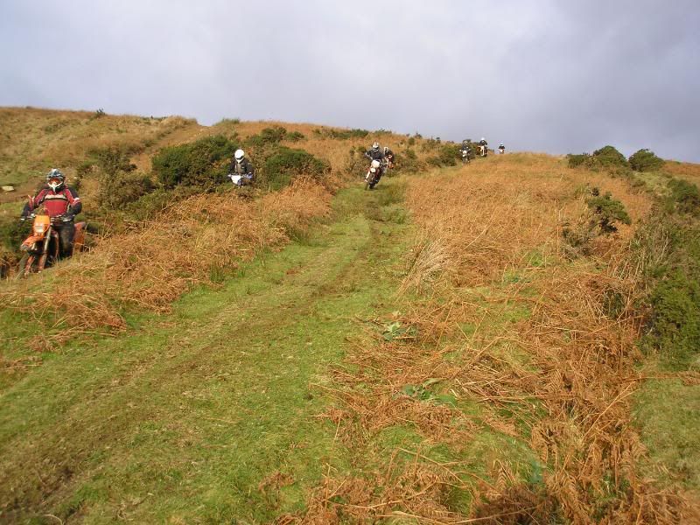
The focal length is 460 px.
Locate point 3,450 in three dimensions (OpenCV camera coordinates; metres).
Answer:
(-2.62, 1.42, 3.46)

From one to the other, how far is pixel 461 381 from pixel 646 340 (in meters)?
2.41

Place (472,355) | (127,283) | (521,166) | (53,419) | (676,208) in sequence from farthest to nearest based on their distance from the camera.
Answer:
(521,166) → (676,208) → (127,283) → (472,355) → (53,419)

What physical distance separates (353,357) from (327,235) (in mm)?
5846

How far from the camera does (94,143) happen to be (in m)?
23.2

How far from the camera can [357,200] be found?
14445mm

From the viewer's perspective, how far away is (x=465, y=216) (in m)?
9.58

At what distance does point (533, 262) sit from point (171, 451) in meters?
6.11

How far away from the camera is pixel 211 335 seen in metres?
5.59

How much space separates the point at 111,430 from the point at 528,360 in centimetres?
409

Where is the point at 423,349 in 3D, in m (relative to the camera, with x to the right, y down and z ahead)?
(0.85, 1.00, 5.26)

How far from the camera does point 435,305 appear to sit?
624 centimetres

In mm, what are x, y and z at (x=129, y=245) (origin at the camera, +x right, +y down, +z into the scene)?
(-3548, -275, 7383)

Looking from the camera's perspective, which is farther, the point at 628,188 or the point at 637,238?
the point at 628,188

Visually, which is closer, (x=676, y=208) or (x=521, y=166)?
(x=676, y=208)

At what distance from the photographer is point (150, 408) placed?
13.4 feet

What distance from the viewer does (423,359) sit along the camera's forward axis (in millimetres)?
4980

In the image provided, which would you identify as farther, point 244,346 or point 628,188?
point 628,188

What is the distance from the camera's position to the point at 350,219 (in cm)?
1219

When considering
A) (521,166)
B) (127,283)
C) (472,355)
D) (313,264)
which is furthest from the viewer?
(521,166)

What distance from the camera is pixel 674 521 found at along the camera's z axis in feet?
10.0

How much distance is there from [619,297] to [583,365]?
1.63 meters

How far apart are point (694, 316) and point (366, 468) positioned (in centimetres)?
406
